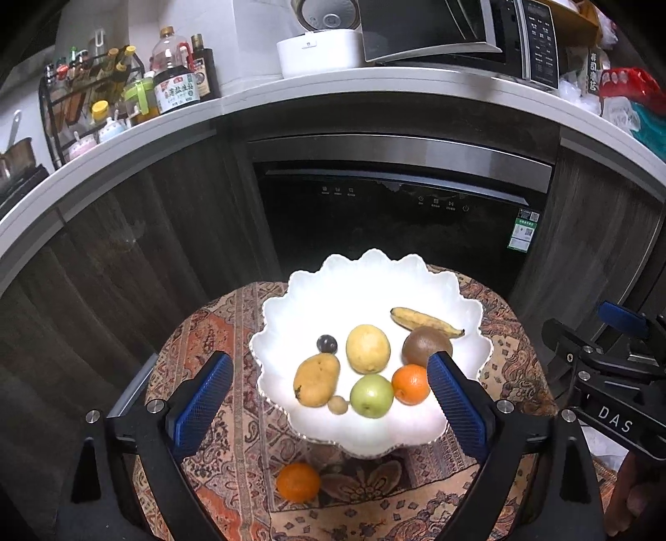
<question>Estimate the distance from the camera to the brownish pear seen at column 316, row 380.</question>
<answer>10.6 inches.</answer>
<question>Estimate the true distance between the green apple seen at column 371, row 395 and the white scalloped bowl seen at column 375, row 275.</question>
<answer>I get 7.4 inches.</answer>
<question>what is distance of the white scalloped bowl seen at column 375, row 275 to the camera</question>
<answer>I'd estimate 14.9 inches.</answer>
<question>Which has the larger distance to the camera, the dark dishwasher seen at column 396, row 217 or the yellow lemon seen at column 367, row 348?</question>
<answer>The dark dishwasher is the more distant one.</answer>
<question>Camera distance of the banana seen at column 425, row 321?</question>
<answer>The banana seen at column 425, row 321 sits about 12.3 inches away.</answer>
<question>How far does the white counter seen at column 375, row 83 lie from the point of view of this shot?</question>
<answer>The depth is 11.2 inches.</answer>
